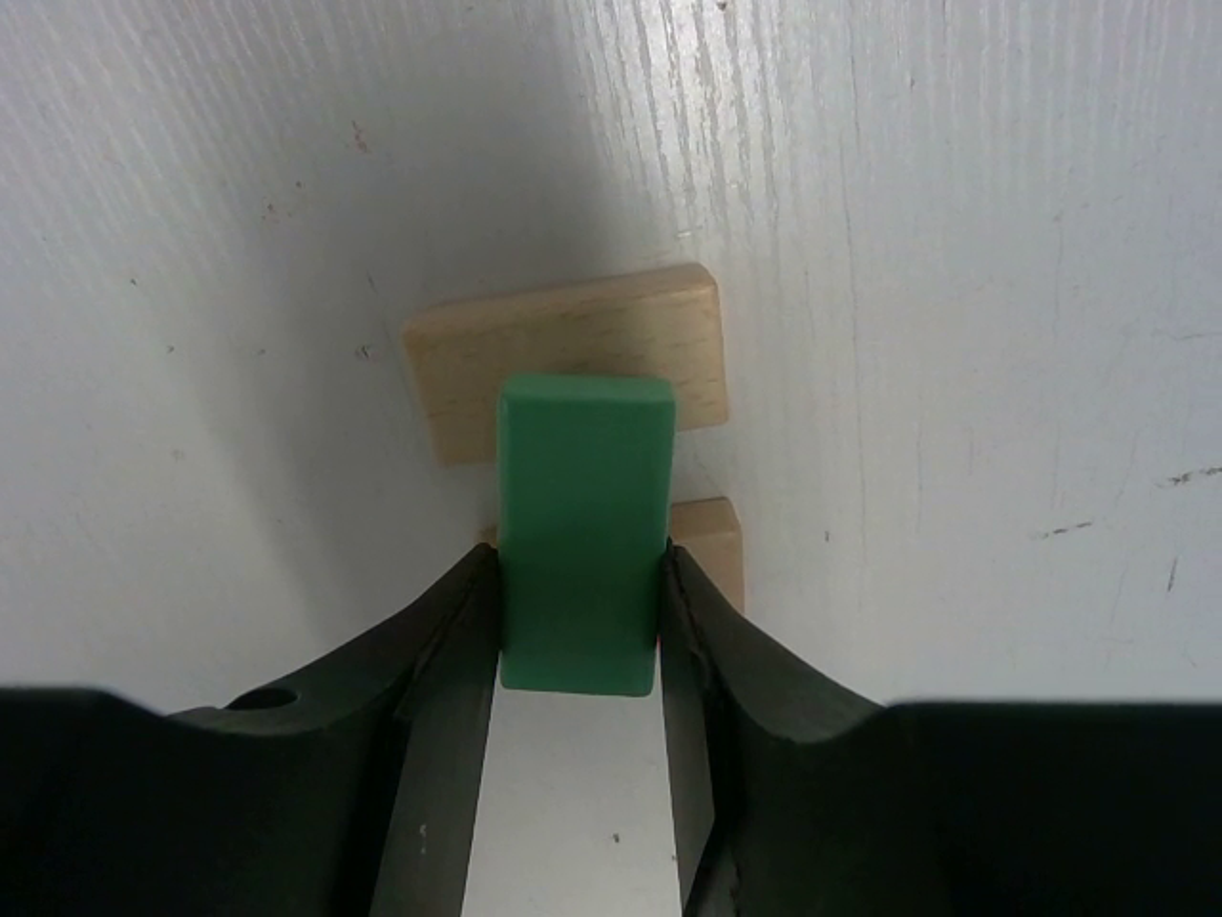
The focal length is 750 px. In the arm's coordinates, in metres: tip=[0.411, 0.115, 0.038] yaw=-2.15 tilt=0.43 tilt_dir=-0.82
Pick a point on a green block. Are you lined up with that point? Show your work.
Green block: pixel (583, 440)
Going straight down, the gripper lands at: (579, 553)
Gap right in the picture ≈ 0.000 m
Gap up in the picture ≈ 0.029 m
Picture right, in the arm's axes = (cos(yaw), sin(yaw)) = (cos(-2.15), sin(-2.15)) = (-0.547, -0.837)
Picture up, in the arm's axes = (-sin(yaw), cos(yaw)) = (0.837, -0.547)
Move = gap right × picture right + gap up × picture up = 0.000 × (-0.547, -0.837) + 0.029 × (0.837, -0.547) = (0.024, -0.016) m
Target = tip + move = (0.411, 0.115) + (0.024, -0.016) = (0.435, 0.099) m
Length of the move = √(0.024² + (-0.016)²) = 0.029 m
Lined up (within 0.02 m)? 0.029 ≥ 0.02, so no
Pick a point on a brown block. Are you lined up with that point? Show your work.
Brown block: pixel (652, 323)
Going straight down, the gripper lands at: (579, 553)
Gap right in the picture ≈ 0.015 m
Gap up in the picture ≈ 0.043 m
Picture right, in the arm's axes = (cos(yaw), sin(yaw)) = (cos(-2.15), sin(-2.15)) = (-0.547, -0.837)
Picture up, in the arm's axes = (-sin(yaw), cos(yaw)) = (0.837, -0.547)
Move = gap right × picture right + gap up × picture up = 0.015 × (-0.547, -0.837) + 0.043 × (0.837, -0.547) = (0.028, -0.036) m
Target = tip + move = (0.411, 0.115) + (0.028, -0.036) = (0.439, 0.079) m
Length of the move = √(0.028² + (-0.036)²) = 0.046 m
Lined up (within 0.02 m)? 0.046 ≥ 0.02, so no
